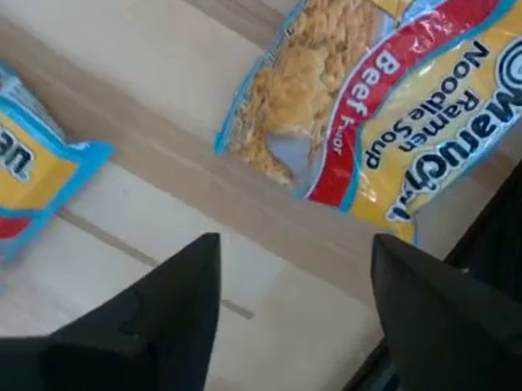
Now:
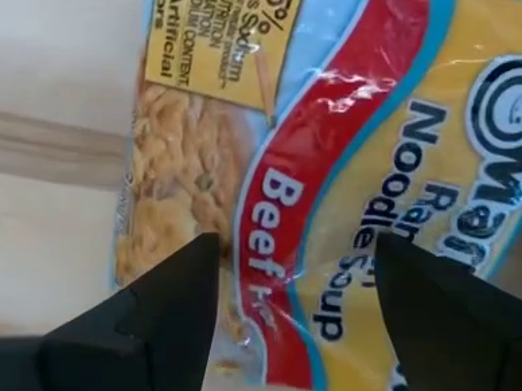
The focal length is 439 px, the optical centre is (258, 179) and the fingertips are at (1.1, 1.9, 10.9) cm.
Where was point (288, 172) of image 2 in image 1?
[394, 55]
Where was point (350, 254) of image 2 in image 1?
[404, 119]
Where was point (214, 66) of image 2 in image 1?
out of view
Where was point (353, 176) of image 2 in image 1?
[428, 70]
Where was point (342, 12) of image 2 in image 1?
out of view
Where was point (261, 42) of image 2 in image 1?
out of view
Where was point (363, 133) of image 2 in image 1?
[443, 48]
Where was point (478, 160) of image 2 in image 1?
[495, 87]
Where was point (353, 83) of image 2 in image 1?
[446, 21]
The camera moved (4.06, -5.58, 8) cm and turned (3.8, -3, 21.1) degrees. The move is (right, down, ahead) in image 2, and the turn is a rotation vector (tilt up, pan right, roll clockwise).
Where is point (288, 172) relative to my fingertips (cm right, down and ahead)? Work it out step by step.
Match in image 1: (394, 55)
Lens distortion: small
With the camera's turn undone = (394, 55) rotated by (-3.8, 3, -21.1) degrees = (367, 39)
Parallax in y = 39 - 172 = -133 px
Pixels from centre = 39 - 179 = -140 px
Depth = (focal length * move down - pixels from centre * move ahead) / parallax = (439 * (-5.58) - (-140) * 8) / (-133) = (-2449.62 - (-1120)) / (-133) = -1329.62 / (-133) = 10.0 cm
Right of the camera = (x - centre x) * depth / focal length = (288 - 258) * 10.0 / 439 = 0.7 cm
Down from the camera = (y - centre y) * depth / focal length = (172 - 179) * 10.0 / 439 = -0.2 cm
From the fingertips = (right, down, depth) - fingertips = (0.7, -0.2, 10.0) - (1.1, 1.9, 10.9) = (-0.4, -2.1, -0.9) cm
Would closing now pinch that exact spot? no
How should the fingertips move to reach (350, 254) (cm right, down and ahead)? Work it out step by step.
Match in image 1: (404, 119)
Lens distortion: small
With the camera's turn undone = (404, 119) rotated by (-3.8, 3, -21.1) degrees = (401, 94)
Parallax in y = 94 - 254 = -160 px
Pixels from centre = 94 - 179 = -85 px
Depth = (focal length * move down - pixels from centre * move ahead) / parallax = (439 * (-5.58) - (-85) * 8) / (-160) = (-2449.62 - (-680)) / (-160) = -1769.62 / (-160) = 11.1 cm
Right of the camera = (x - centre x) * depth / focal length = (350 - 258) * 11.1 / 439 = 2.3 cm
Down from the camera = (y - centre y) * depth / focal length = (254 - 179) * 11.1 / 439 = 1.9 cm
From the fingertips = (right, down, depth) - fingertips = (2.3, 1.9, 11.1) - (1.1, 1.9, 10.9) = (1.2, 0.0, 0.2) cm
Would closing now pinch that exact spot? yes
